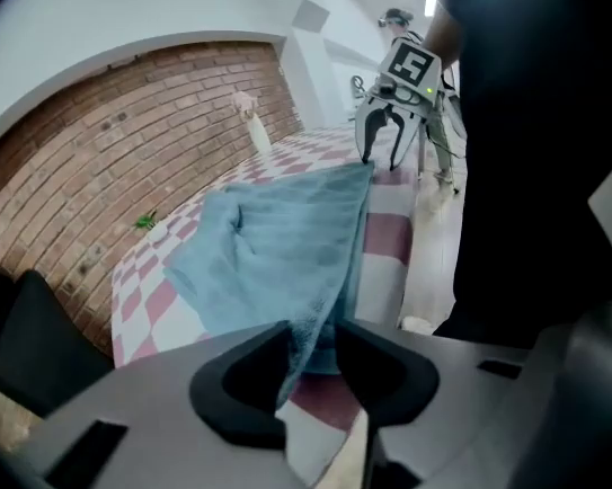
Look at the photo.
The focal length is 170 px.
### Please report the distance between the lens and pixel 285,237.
0.206 meters

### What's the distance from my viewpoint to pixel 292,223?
0.223 meters

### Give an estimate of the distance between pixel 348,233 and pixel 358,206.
0.051 meters

